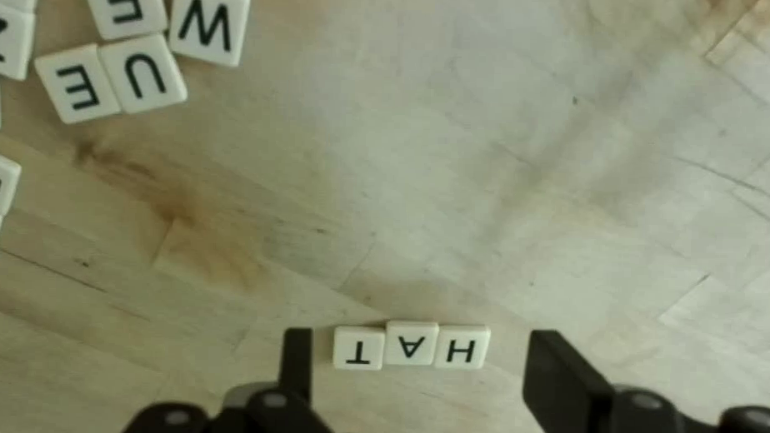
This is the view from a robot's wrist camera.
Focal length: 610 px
Along the camera's viewing axis, the block at pixel <140, 65> is 17 cm out.
The width across the block at pixel <140, 65> works out to 2 cm.
